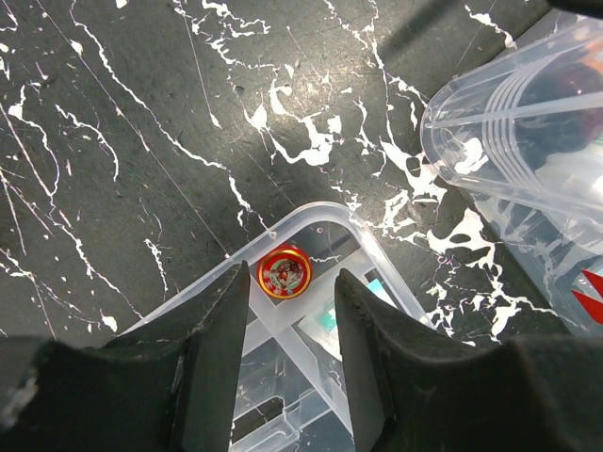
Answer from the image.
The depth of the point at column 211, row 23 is 156 mm.
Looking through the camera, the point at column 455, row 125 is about 140 mm away.
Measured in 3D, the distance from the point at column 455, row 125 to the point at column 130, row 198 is 143 mm.
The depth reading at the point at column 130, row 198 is 171 mm.
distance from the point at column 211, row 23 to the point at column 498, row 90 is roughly 116 mm
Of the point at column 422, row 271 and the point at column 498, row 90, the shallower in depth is the point at column 498, row 90.
